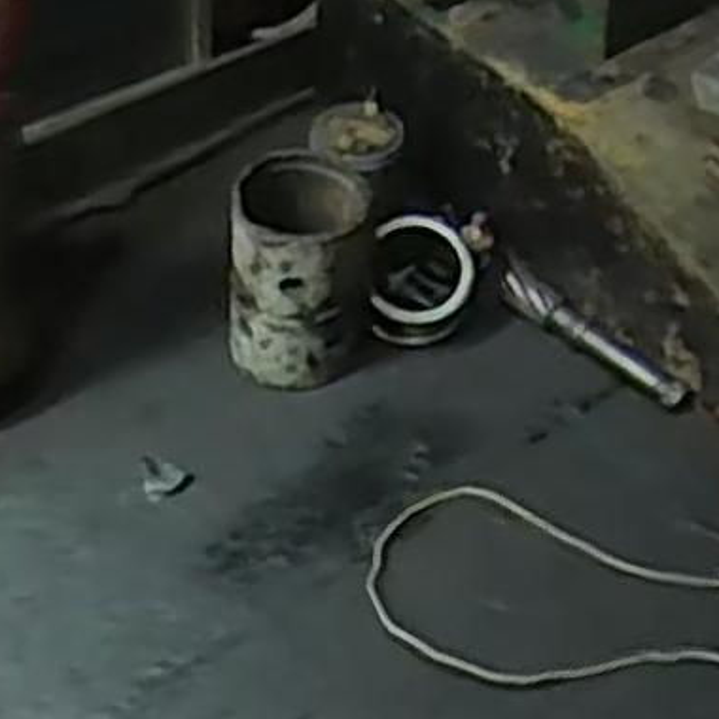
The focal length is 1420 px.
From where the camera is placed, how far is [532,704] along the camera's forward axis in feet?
2.089

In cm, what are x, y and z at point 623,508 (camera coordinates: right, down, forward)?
(13.3, 7.5, 71.8)

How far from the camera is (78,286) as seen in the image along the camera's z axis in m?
0.788

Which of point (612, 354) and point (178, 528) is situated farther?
point (612, 354)

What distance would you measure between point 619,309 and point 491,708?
0.242 metres

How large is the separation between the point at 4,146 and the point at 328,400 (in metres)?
0.217

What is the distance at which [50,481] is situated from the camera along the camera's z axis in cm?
70.5

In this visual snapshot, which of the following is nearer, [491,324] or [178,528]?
[178,528]

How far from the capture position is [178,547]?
68.2cm

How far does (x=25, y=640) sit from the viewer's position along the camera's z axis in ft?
2.100

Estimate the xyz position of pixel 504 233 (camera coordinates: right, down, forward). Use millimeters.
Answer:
(83, -72, 822)

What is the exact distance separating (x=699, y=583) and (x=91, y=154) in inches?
20.21

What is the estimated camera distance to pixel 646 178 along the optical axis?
723 millimetres

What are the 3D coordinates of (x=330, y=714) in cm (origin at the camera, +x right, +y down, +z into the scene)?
(-1.3, 15.7, 62.5)

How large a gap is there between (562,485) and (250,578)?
6.63 inches

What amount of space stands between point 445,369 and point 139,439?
0.178m

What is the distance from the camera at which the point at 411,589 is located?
675 mm

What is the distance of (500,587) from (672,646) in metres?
0.083

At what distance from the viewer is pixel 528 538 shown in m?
0.692

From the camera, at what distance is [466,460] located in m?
0.731
